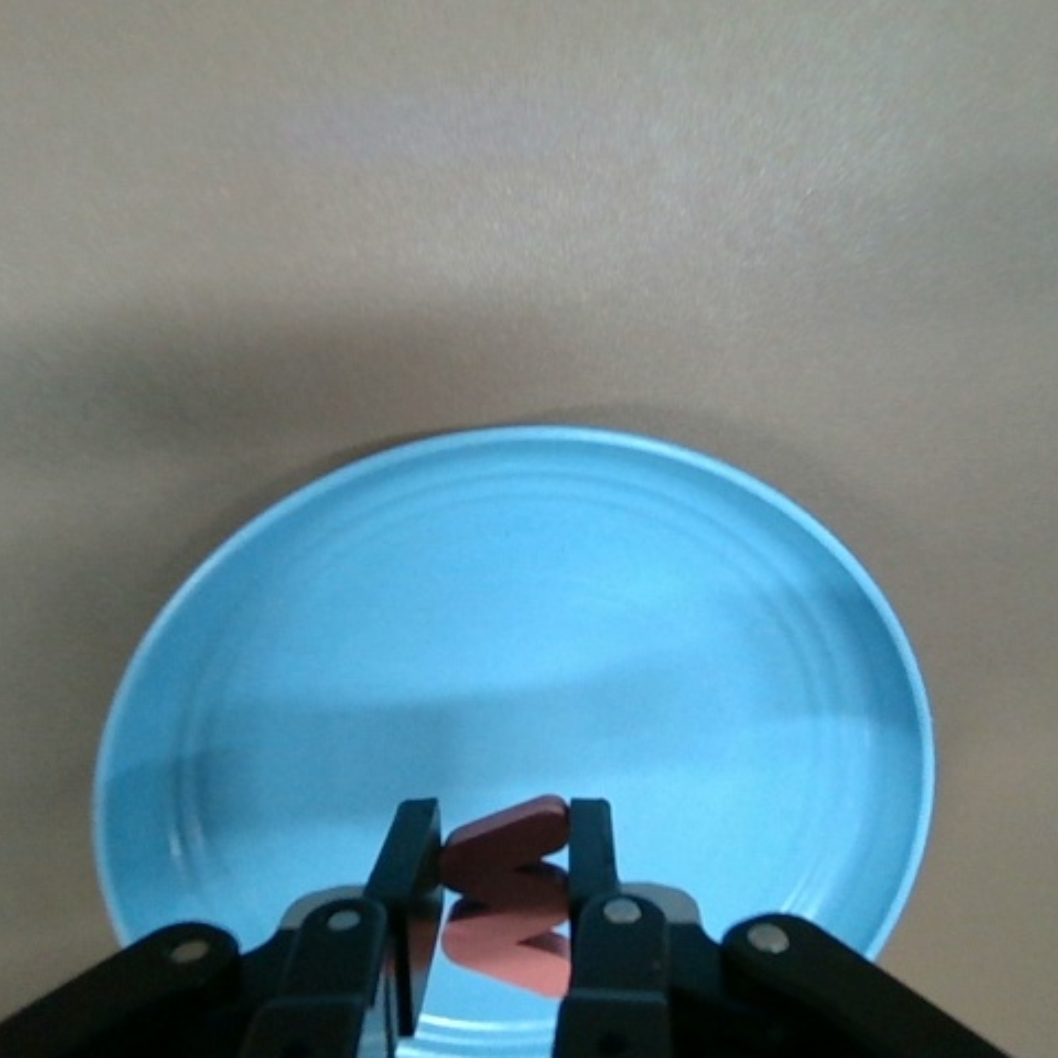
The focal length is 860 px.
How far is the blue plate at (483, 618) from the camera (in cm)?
19.5
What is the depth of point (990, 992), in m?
0.265
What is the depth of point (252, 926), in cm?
21.7
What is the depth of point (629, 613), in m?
0.209
